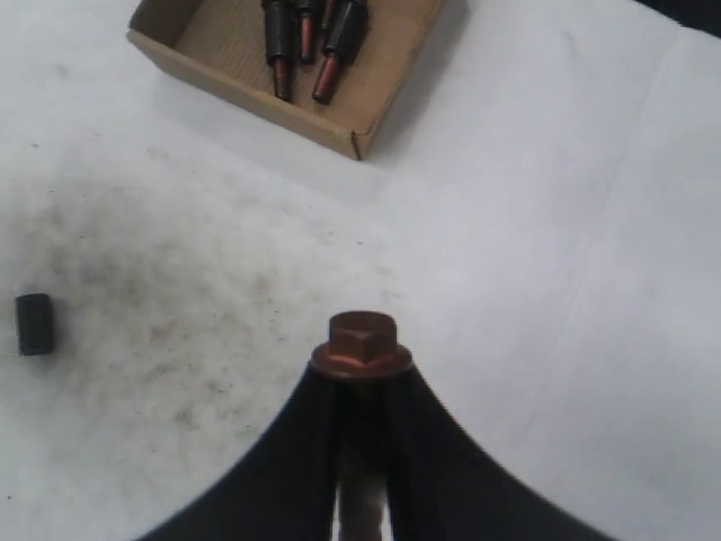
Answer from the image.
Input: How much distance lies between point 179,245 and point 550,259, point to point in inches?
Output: Approximately 8.6 inches.
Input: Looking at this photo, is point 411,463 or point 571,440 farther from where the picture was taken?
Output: Point 571,440.
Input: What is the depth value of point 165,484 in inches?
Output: Approximately 12.1 inches.
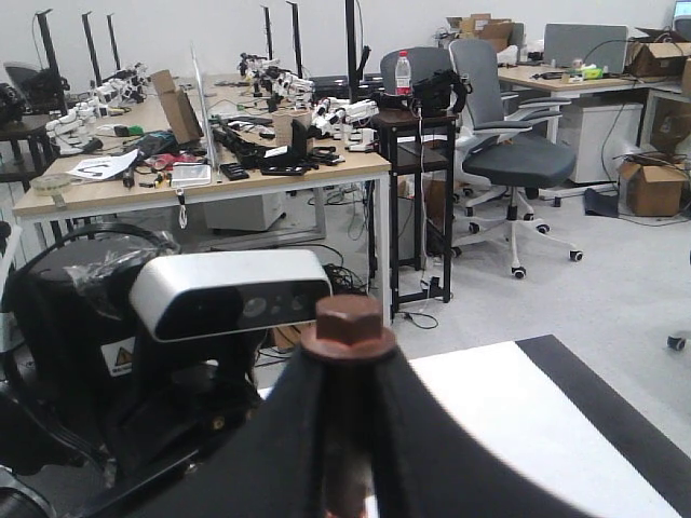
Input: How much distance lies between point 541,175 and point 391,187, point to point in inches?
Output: Approximately 28.8 inches.
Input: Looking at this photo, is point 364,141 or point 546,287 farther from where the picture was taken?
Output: Point 546,287.
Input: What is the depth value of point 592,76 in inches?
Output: Approximately 126.4 inches.
